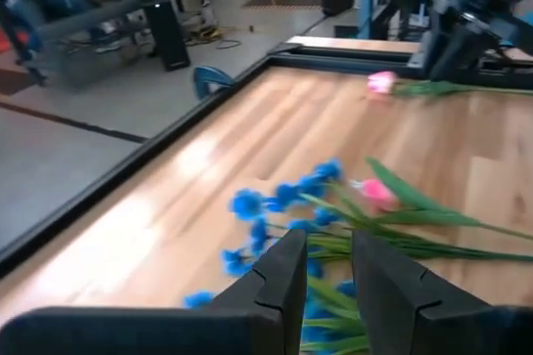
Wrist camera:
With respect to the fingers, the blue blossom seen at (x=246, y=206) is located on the left.
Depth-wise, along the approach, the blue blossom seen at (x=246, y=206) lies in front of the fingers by 0.23 meters.
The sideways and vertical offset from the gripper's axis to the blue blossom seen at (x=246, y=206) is 0.07 meters left and 0.08 meters down.
